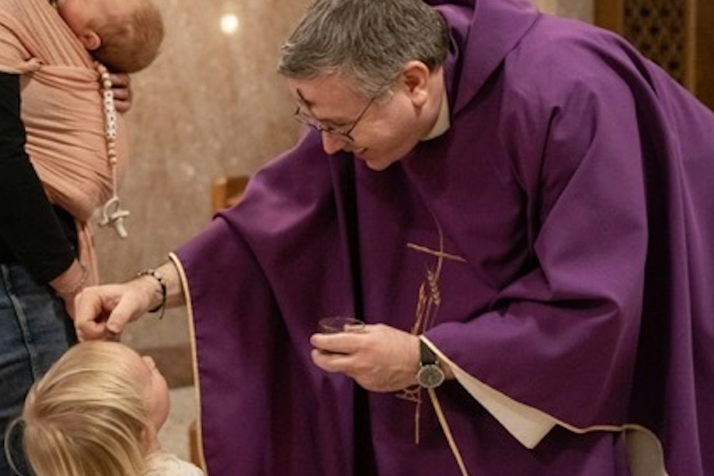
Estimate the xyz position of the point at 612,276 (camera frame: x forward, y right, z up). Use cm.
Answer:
(174, 34, -5)

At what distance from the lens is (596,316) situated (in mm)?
1727

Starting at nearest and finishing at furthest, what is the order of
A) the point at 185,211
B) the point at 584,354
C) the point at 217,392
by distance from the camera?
the point at 584,354 → the point at 217,392 → the point at 185,211

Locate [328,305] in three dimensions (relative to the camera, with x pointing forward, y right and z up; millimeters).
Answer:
(2146, -47, -110)

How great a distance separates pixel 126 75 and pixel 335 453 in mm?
722

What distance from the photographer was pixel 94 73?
2092 mm

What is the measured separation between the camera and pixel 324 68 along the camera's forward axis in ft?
5.78

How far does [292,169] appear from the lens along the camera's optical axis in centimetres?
215

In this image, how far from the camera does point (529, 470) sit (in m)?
1.89

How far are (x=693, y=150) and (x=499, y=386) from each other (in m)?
0.47

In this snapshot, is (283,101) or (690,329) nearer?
(690,329)

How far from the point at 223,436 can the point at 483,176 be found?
0.62m

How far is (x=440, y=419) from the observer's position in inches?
75.3

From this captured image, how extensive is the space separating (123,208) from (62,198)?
3.15 meters

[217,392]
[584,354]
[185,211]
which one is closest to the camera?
[584,354]

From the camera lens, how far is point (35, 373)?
78.5 inches

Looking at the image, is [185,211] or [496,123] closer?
[496,123]

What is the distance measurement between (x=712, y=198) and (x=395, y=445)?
611mm

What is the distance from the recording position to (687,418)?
5.97ft

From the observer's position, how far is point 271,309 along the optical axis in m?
2.17

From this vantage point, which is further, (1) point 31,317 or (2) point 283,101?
(2) point 283,101

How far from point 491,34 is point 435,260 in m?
0.35

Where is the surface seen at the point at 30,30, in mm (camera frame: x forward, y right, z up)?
(1951, -480, 305)
